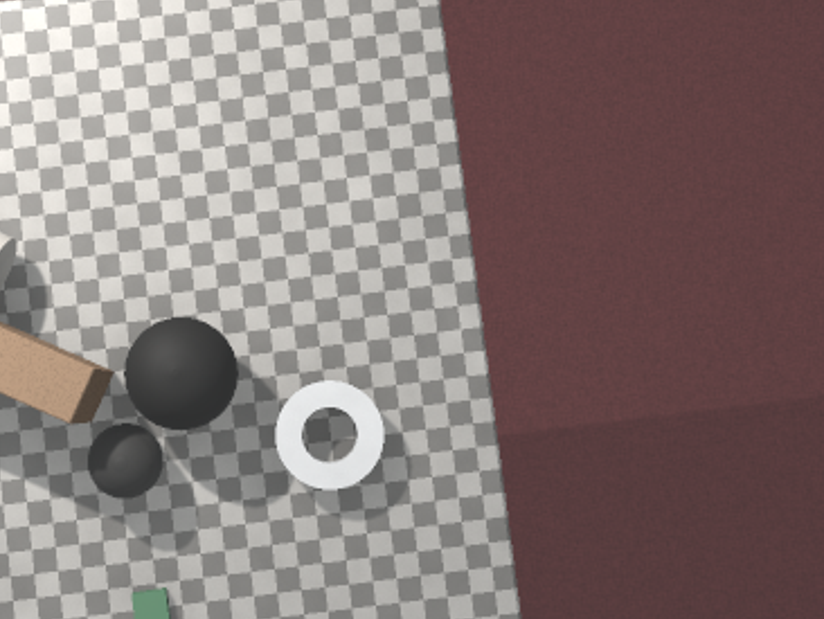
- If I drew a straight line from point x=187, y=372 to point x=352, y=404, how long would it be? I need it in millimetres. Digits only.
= 102
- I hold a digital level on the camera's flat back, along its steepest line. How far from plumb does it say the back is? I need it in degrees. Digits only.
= 84
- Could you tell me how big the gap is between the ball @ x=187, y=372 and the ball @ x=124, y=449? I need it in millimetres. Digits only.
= 7
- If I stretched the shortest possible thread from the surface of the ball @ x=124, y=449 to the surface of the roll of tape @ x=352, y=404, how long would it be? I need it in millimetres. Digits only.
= 65
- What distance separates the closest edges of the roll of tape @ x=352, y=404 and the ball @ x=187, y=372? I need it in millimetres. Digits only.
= 29
